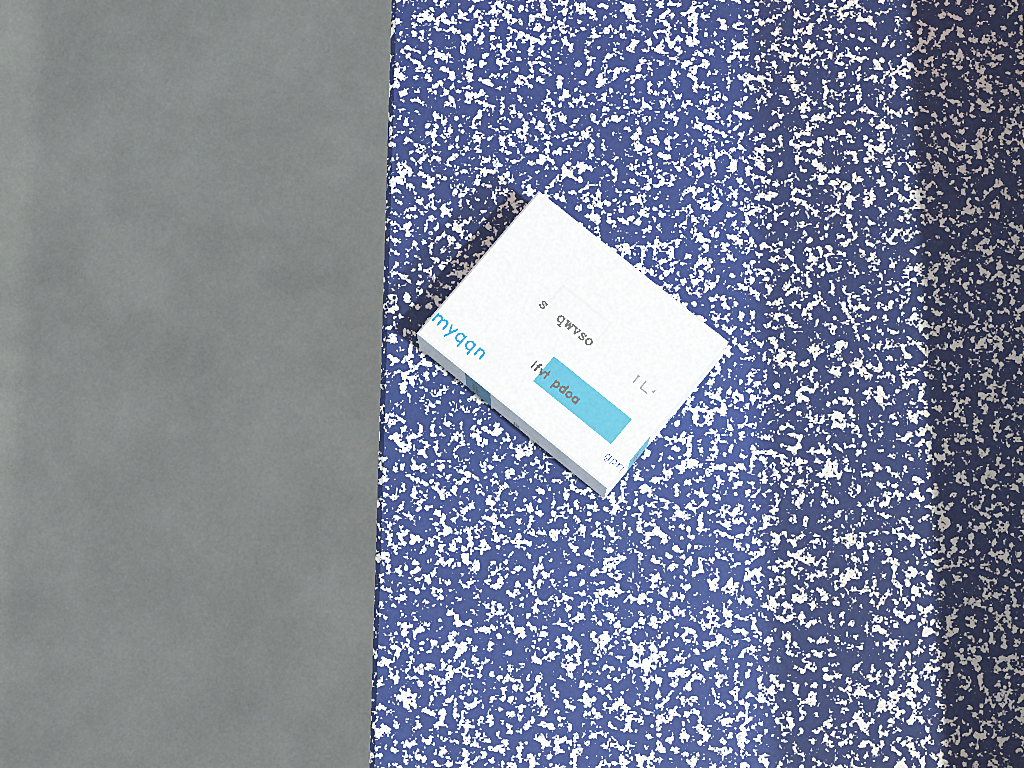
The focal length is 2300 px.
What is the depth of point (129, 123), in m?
1.58
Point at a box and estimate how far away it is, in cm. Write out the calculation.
Position in the image: (571, 344)
Endpoints: (476, 265), (667, 421)
Apparent span = √((667 − 476)² + (421 − 265)²) = 247 px
Actual span ≈ 8.9 cm
Distance from the camera = focal length × actual span / apparent span = 2300 × 8.9 / 247 = 82.9 cm
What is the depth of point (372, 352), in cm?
154.4
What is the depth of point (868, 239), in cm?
85.9
